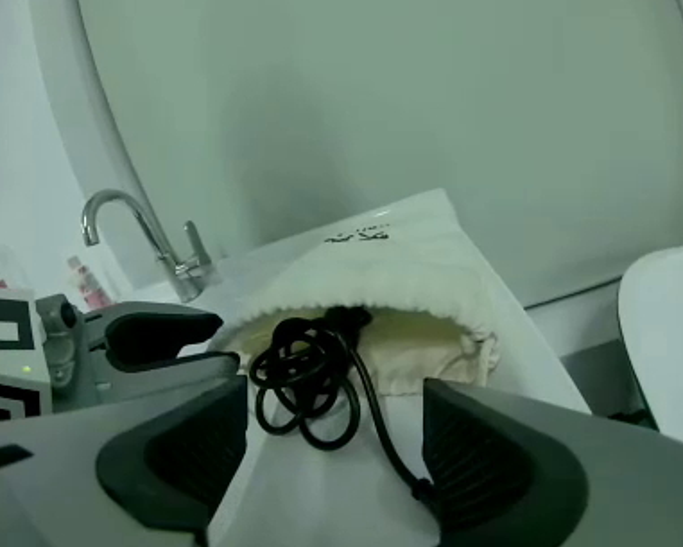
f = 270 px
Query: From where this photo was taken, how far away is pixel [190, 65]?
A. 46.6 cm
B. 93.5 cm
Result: A.
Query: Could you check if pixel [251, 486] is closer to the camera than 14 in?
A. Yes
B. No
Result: A.
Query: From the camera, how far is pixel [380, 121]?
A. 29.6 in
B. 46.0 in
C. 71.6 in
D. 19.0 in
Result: D.
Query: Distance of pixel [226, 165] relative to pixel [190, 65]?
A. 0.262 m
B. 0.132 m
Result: A.
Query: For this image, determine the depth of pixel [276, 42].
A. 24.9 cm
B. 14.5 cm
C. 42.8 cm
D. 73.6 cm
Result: C.
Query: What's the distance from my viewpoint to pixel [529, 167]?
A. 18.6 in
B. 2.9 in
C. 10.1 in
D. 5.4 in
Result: A.
